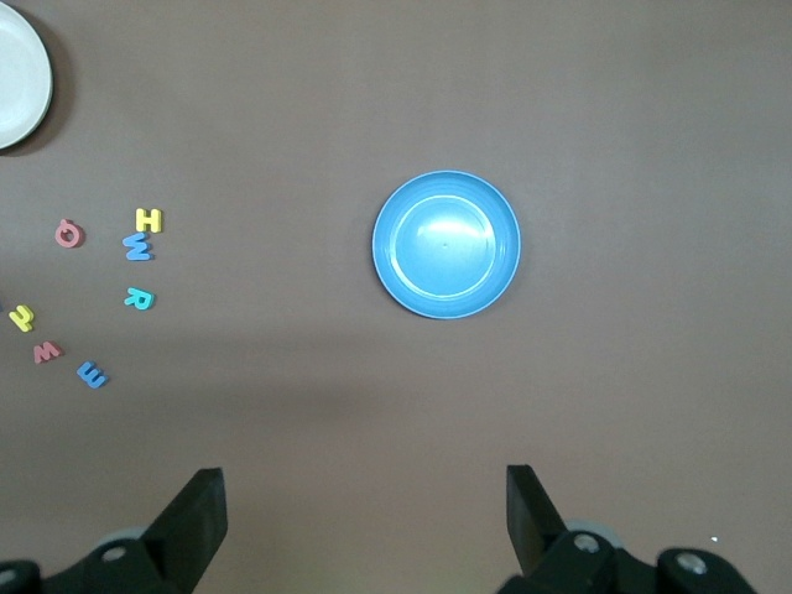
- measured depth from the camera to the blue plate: 65 centimetres.
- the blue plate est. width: 20 centimetres.
